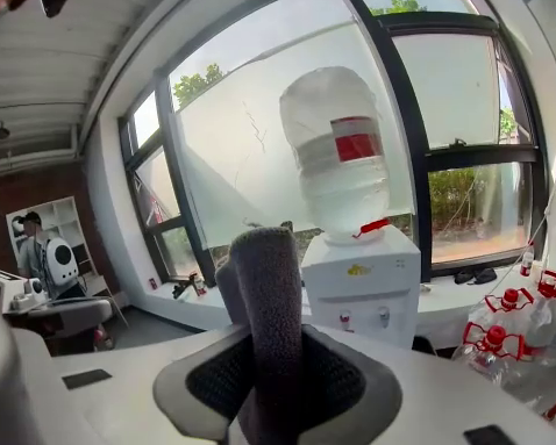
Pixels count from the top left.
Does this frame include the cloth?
yes
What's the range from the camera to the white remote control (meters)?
not in frame
